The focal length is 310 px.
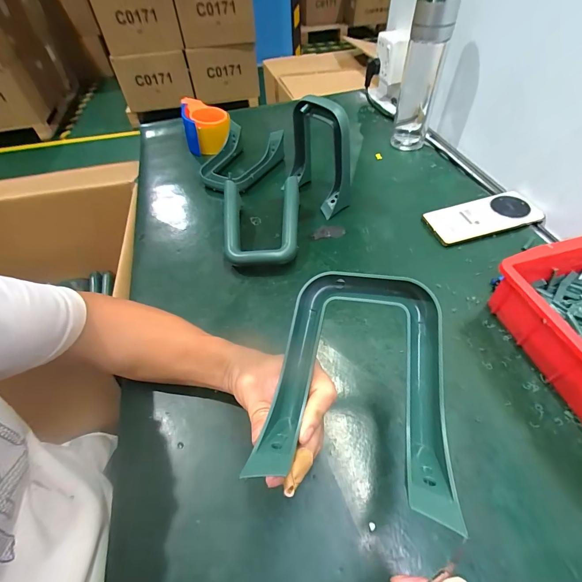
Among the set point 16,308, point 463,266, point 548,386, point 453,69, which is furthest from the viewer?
point 453,69

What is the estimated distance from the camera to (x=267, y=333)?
0.407m

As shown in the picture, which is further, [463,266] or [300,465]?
[463,266]

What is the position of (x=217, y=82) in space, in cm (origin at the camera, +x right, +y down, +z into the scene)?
(-53.3, -150.8, 227.0)

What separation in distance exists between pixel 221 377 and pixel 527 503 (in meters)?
0.297

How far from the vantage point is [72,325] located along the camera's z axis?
0.315 meters

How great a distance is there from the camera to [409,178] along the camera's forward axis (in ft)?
1.955

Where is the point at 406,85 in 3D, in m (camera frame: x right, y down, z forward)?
(0.239, -0.422, 0.645)

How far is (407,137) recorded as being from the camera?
2.198 feet

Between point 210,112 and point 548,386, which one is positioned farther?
point 210,112

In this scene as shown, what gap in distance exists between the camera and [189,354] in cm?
33.0

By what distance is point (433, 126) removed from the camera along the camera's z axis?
2.182ft

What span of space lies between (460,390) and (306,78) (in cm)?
103.5

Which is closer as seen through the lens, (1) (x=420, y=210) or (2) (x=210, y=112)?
(1) (x=420, y=210)

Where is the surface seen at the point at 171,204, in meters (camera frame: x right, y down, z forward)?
(-0.225, -0.164, 0.592)

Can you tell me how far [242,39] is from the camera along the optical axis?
2.092 metres

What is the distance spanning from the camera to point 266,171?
0.616 metres

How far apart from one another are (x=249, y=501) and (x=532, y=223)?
21.16 inches

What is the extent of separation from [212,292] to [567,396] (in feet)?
1.416

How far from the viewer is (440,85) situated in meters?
0.620

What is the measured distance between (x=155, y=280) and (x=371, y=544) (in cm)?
41.4

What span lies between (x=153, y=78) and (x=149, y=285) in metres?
2.167

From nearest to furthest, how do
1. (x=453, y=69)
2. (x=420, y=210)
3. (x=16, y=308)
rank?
(x=16, y=308), (x=420, y=210), (x=453, y=69)
